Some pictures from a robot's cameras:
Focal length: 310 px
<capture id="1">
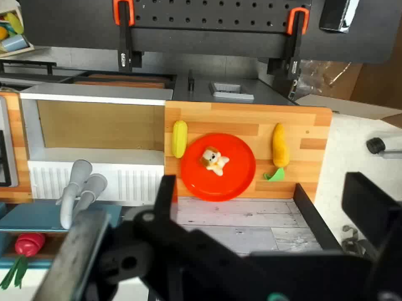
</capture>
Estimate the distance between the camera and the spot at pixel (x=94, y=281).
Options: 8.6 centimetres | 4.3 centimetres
8.6 centimetres
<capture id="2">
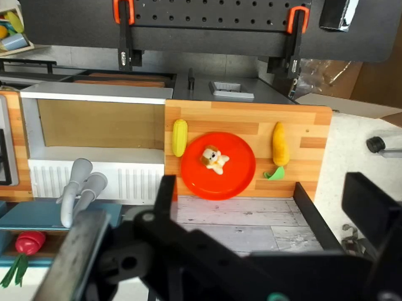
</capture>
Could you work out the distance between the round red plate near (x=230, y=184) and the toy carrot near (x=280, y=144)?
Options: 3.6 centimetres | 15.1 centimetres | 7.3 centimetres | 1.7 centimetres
15.1 centimetres
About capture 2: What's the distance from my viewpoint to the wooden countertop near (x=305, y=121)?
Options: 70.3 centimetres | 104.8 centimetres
70.3 centimetres
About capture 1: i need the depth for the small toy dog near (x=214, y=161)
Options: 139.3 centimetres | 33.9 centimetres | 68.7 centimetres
68.7 centimetres
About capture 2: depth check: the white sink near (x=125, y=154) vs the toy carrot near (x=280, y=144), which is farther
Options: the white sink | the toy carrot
the white sink
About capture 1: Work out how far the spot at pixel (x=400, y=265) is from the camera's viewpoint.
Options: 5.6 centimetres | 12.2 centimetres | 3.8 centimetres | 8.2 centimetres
8.2 centimetres
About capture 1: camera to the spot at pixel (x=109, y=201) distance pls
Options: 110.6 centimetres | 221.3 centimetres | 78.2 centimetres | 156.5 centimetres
78.2 centimetres
